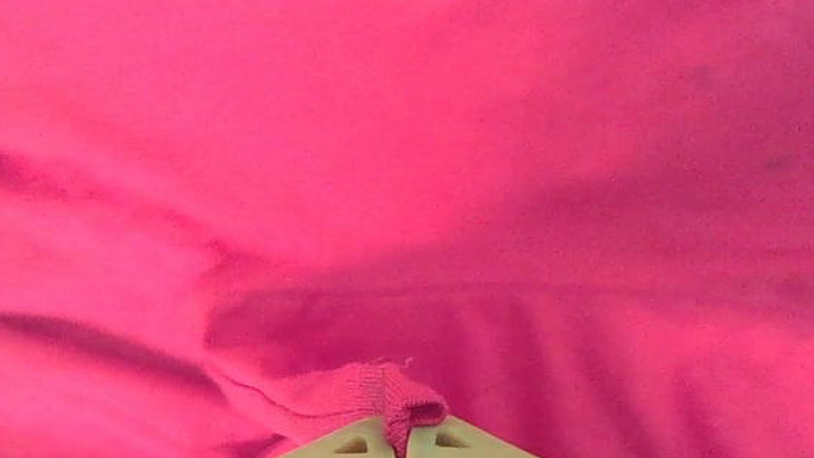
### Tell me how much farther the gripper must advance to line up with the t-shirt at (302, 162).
7.9 centimetres

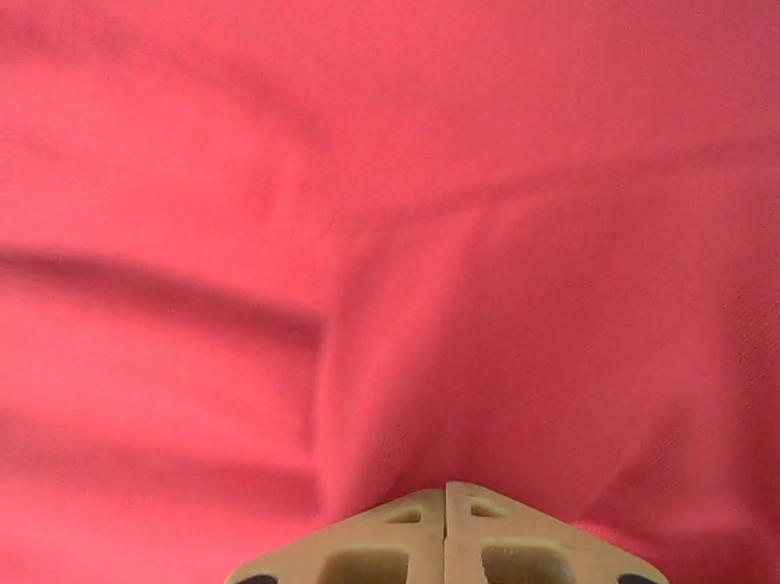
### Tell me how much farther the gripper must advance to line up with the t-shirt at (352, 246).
2.3 centimetres

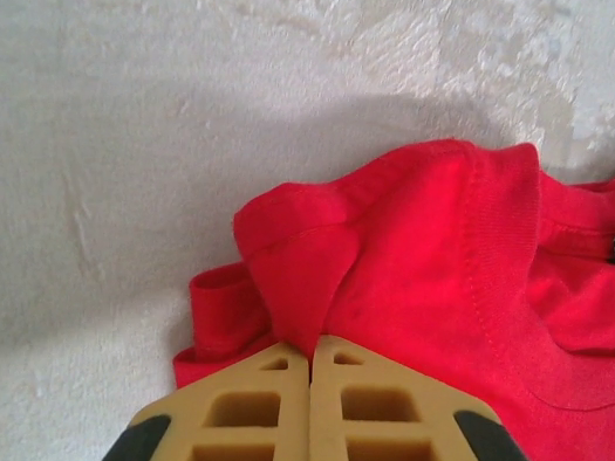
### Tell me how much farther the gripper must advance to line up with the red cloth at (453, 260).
3.9 centimetres

